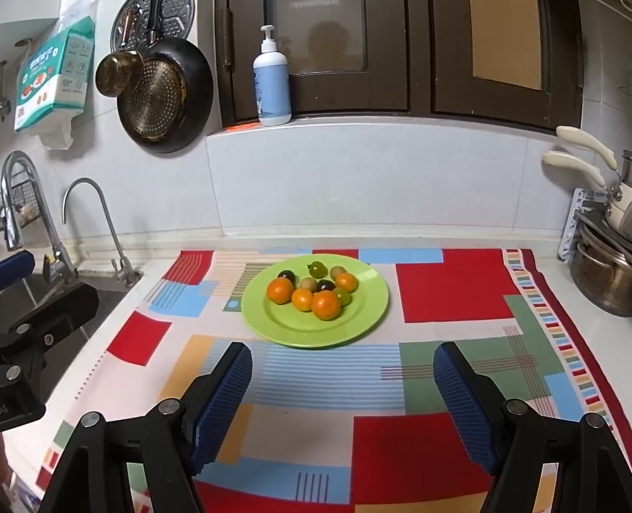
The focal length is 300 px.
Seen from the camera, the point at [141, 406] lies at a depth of 0.30 m.
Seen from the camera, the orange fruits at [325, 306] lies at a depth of 0.40 m.
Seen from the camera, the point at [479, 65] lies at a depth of 0.42 m.
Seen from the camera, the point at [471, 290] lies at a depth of 0.44 m.
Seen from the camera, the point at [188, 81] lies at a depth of 0.41 m.
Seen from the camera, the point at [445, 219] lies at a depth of 0.52 m.
